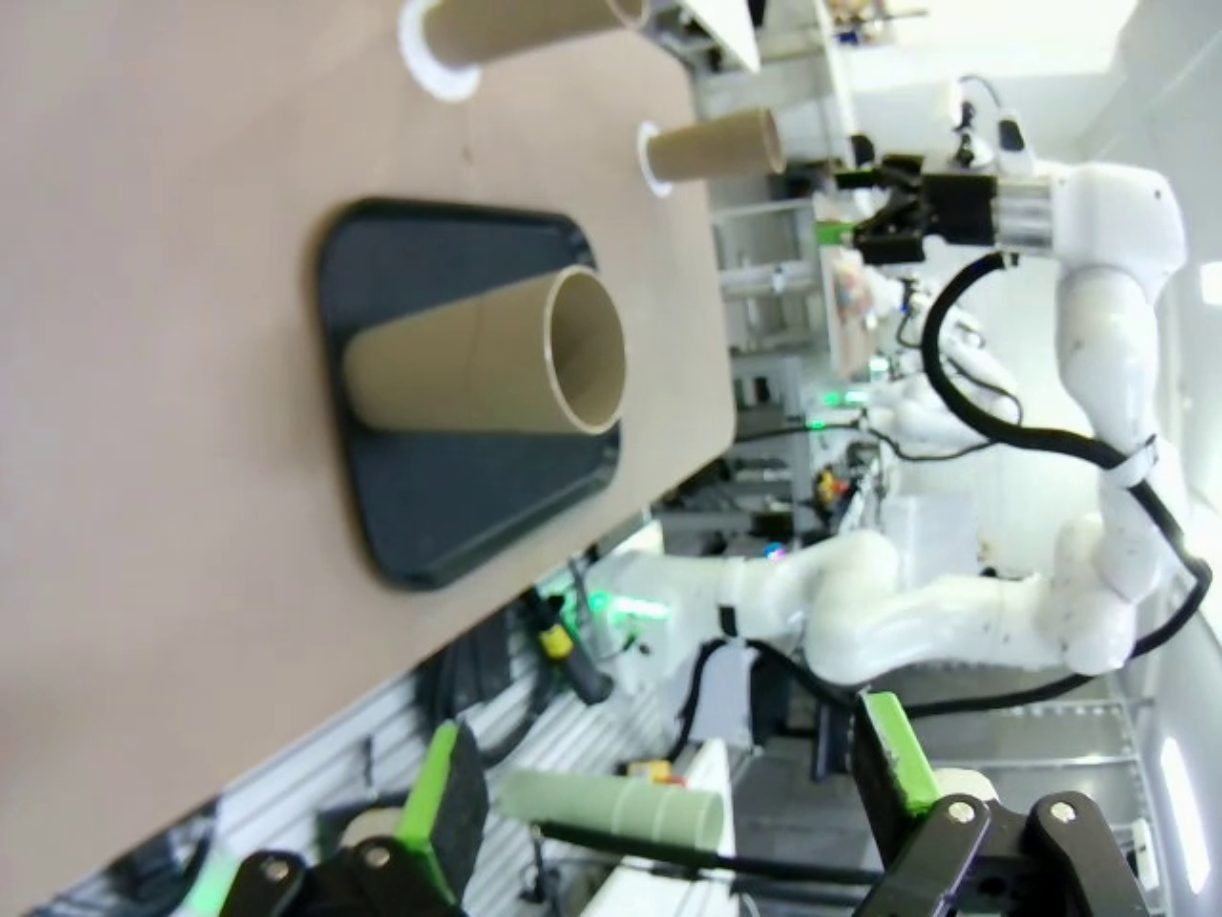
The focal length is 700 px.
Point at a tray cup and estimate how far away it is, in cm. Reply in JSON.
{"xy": [489, 354], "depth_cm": 33.3}
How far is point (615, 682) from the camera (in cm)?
94.4
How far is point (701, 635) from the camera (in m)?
0.943
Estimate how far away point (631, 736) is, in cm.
105.3
